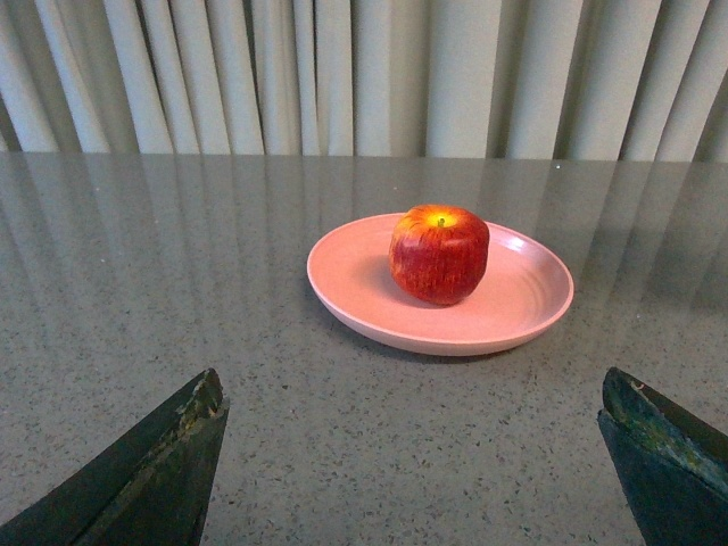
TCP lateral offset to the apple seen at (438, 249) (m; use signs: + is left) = -0.040
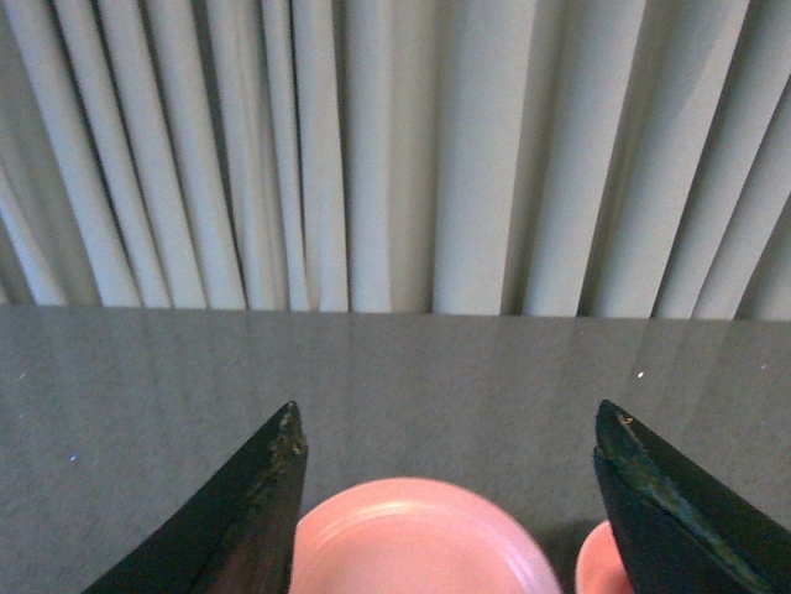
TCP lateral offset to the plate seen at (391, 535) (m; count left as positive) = 0.012
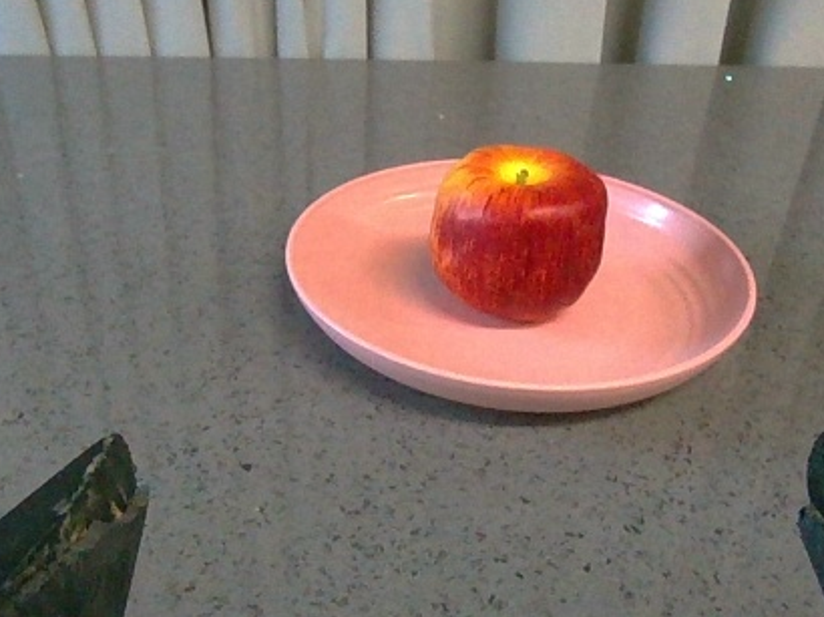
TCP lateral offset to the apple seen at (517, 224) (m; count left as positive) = -0.040
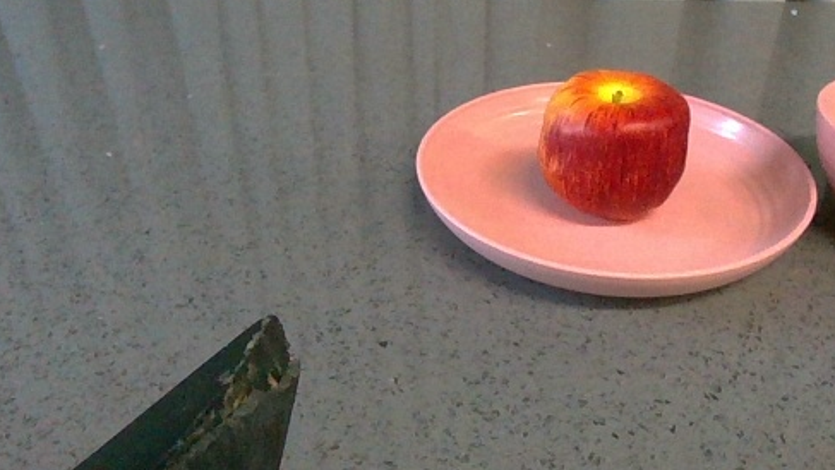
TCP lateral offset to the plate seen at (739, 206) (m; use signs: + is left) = -0.113
